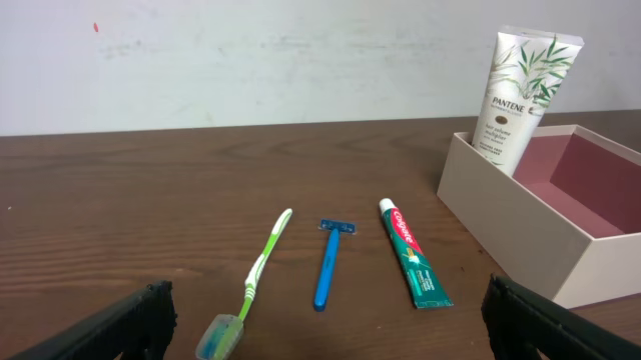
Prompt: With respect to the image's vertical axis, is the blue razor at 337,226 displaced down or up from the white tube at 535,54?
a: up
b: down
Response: b

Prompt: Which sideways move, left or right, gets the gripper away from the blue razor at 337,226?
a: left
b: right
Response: a

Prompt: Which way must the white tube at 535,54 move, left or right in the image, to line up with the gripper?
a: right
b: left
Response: b

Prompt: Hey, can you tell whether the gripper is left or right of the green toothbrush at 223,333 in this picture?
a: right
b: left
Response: a

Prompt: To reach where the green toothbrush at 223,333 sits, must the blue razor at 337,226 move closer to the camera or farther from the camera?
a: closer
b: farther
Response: a

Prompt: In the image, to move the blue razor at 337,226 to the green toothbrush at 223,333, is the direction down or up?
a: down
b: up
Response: a

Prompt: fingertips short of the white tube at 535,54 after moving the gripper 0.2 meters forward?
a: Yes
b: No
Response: a

